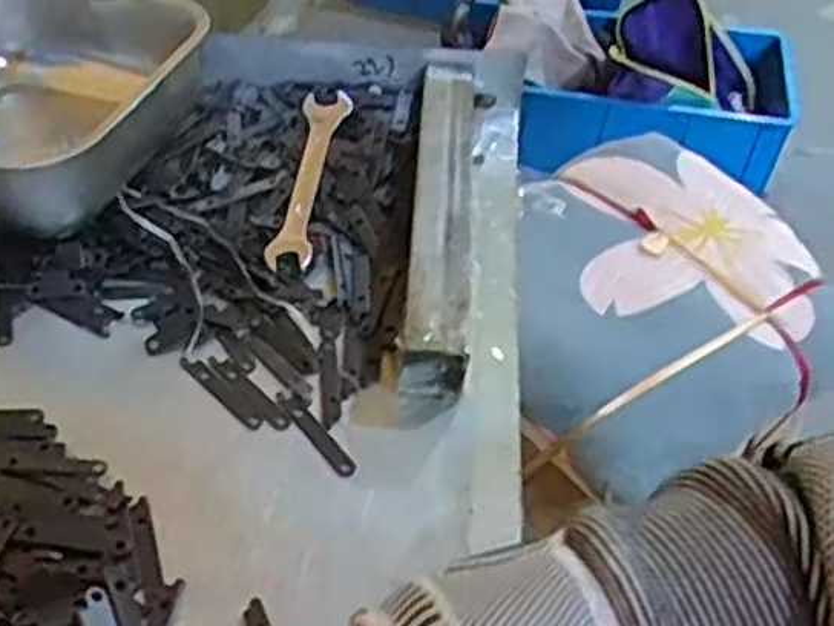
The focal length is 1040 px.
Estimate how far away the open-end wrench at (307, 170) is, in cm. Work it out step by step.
Edges: (344, 91), (296, 265)
Physical span parallel to the image plane ~ 10.1 cm
Span in the image = sqrt((344 - 296)**2 + (265 - 91)**2) = 180 px
Depth = focal length * physical span / span in the image = 1040 * 10.1 / 180 = 58.4 cm
